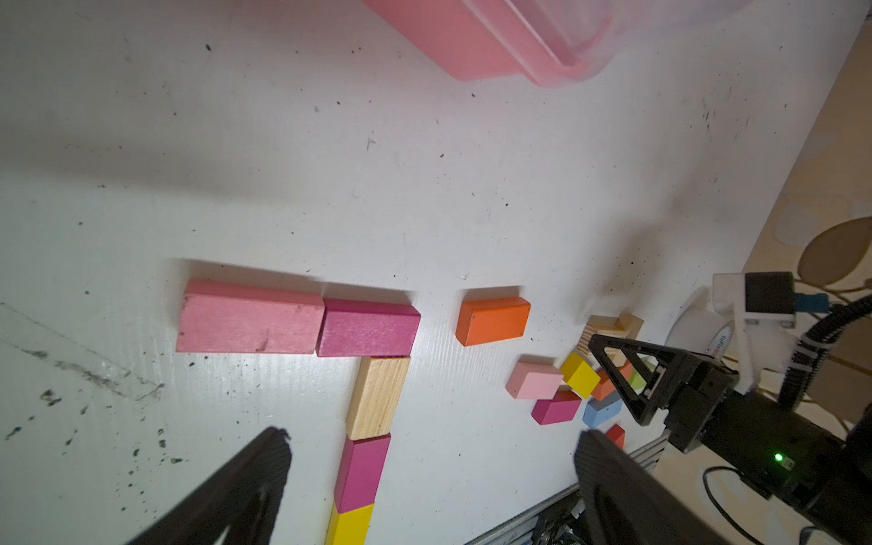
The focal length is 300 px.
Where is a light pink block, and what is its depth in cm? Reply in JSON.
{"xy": [534, 381], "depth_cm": 28.9}
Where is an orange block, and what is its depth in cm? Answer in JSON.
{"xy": [492, 320], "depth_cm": 23.2}
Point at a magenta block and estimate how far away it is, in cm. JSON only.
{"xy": [364, 453], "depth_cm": 21.5}
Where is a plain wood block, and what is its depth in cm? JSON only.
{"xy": [383, 373], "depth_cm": 20.0}
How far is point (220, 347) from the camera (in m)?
0.144
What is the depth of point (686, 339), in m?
0.432
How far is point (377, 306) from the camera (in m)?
0.187
